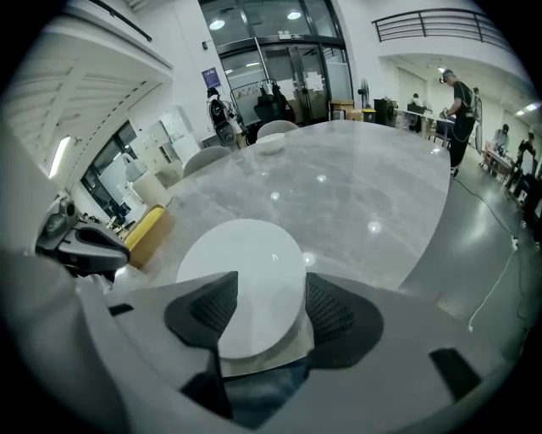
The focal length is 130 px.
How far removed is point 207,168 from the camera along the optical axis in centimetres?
52.5

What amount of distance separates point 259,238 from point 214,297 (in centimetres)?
7.9

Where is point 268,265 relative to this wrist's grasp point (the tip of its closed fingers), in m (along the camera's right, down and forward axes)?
(0.005, 0.000, 0.014)

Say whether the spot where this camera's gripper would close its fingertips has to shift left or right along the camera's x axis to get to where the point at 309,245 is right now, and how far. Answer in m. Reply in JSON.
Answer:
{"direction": "right", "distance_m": 0.056}

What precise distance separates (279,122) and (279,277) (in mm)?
832

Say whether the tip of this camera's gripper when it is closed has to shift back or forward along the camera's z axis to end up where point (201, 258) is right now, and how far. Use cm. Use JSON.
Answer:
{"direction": "forward", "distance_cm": 3.4}

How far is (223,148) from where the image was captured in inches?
22.90

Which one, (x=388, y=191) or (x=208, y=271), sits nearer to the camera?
(x=208, y=271)

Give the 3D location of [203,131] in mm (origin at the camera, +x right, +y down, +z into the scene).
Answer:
(-1512, -1823, 2441)

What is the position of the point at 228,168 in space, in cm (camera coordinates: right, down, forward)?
(-15.0, -15.6, 43.2)

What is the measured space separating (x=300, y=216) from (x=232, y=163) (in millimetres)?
382

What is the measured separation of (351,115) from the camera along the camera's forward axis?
2.384 metres

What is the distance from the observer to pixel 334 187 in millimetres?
214

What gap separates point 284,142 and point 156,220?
42.8 cm

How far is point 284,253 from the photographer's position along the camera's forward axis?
12.2 cm

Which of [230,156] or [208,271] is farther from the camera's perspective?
[230,156]

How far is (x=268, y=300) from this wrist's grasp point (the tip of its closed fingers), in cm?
2.9

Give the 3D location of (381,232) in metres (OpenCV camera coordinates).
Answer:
(0.143, 0.027, 0.132)

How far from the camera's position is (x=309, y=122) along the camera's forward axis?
3.112m

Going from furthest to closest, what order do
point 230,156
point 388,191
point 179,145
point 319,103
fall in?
1. point 319,103
2. point 179,145
3. point 230,156
4. point 388,191

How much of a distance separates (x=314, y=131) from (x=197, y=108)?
3.054 metres

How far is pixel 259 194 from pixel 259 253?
0.153m

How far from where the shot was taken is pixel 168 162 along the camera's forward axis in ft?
7.382

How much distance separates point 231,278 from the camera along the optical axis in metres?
0.087

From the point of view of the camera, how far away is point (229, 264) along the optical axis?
13.0 cm

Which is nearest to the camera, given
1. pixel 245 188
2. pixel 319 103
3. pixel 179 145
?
pixel 245 188

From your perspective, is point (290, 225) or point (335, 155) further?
point (335, 155)
